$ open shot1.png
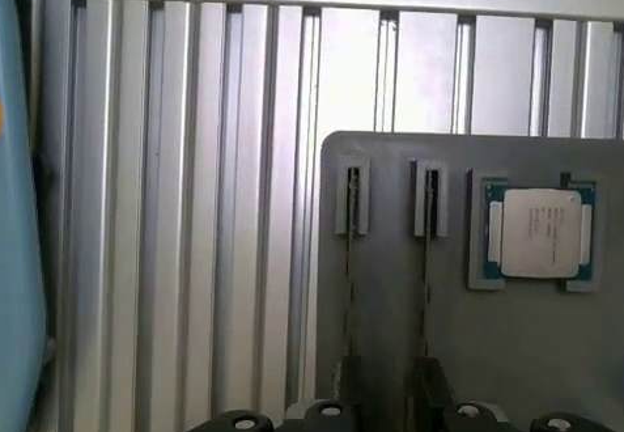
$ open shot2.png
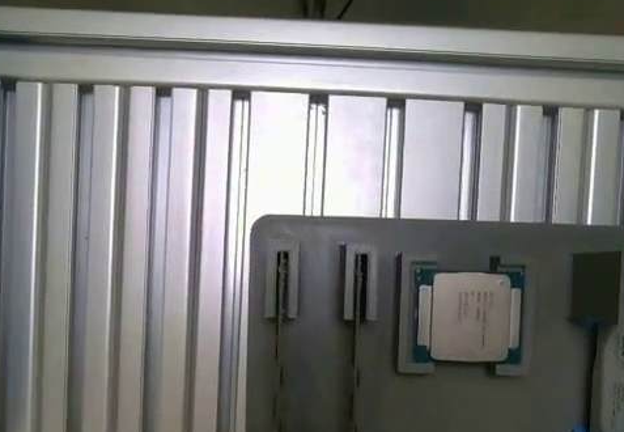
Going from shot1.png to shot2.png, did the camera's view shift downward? No
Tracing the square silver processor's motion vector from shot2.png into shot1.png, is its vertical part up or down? Up
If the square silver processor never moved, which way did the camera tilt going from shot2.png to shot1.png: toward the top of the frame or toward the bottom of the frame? Toward the bottom of the frame
